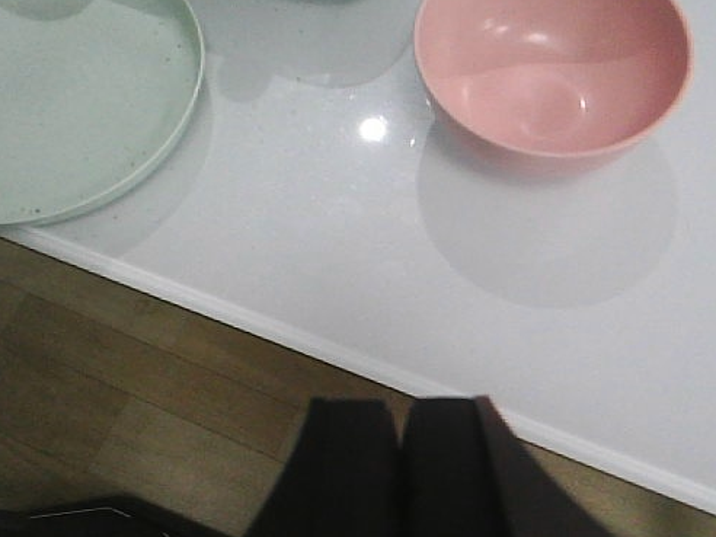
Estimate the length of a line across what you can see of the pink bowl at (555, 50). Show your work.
Physical size ≈ 13.6 cm
Edges: (415, 48), (690, 48)
Apparent size = 690 − 415 = 275 px
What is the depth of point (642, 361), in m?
0.344
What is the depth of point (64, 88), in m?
0.405
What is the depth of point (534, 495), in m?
0.082
